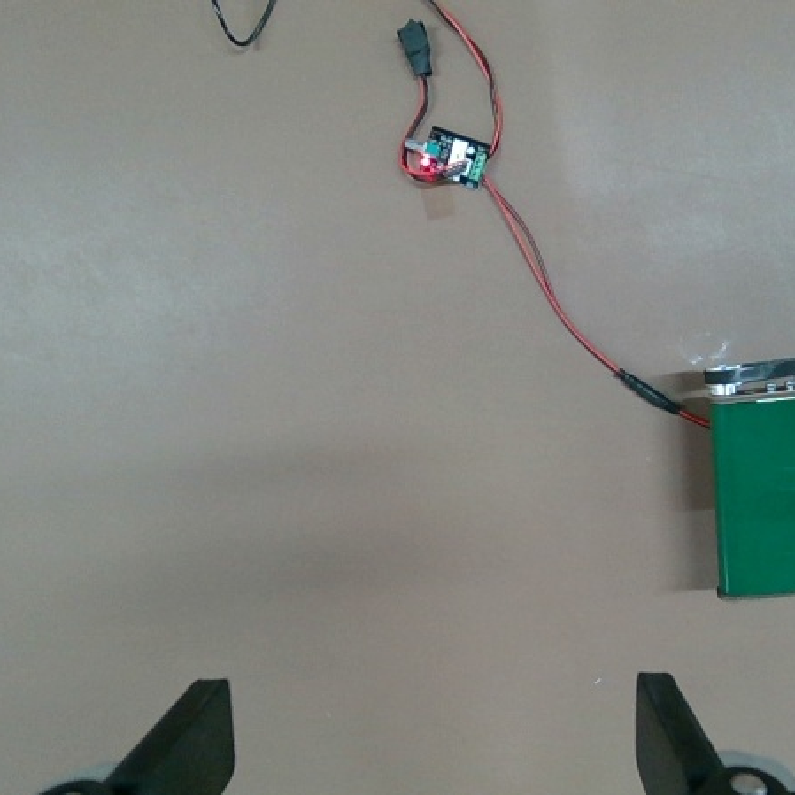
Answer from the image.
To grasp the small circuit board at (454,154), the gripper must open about 33 mm.
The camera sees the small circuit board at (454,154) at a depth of 531 mm.
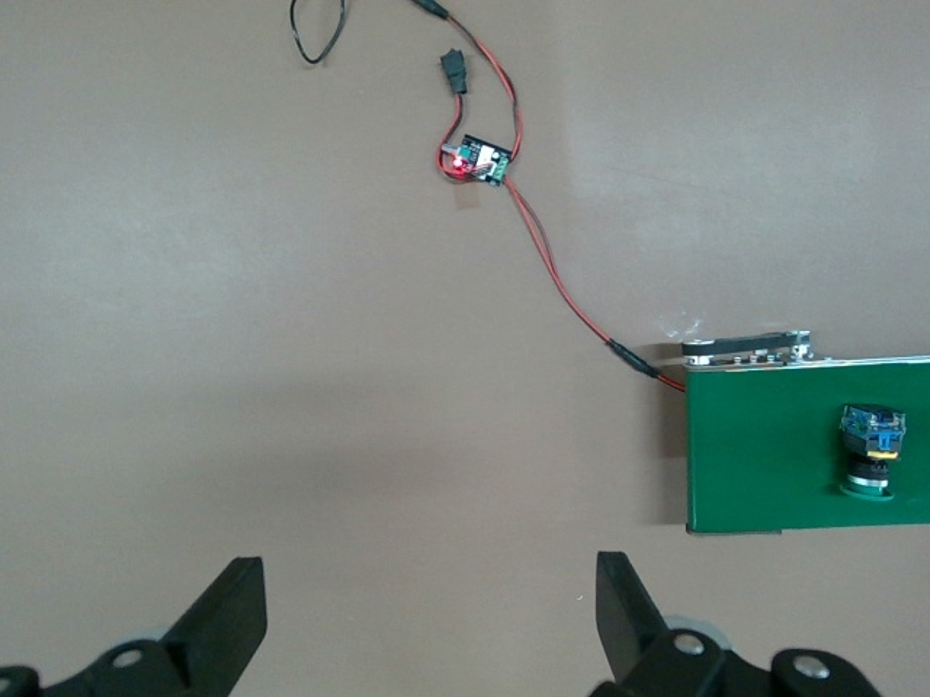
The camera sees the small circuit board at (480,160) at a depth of 533 mm.
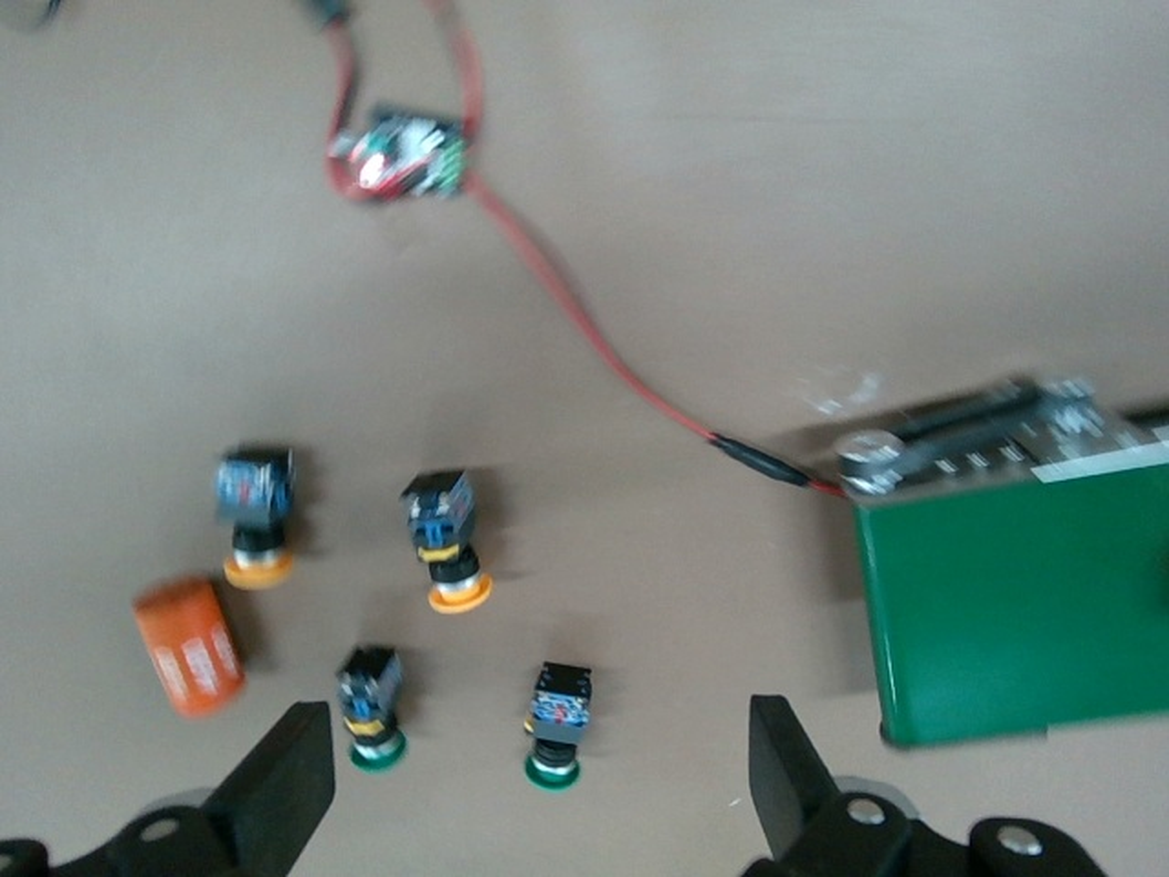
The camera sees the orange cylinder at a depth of 437 mm.
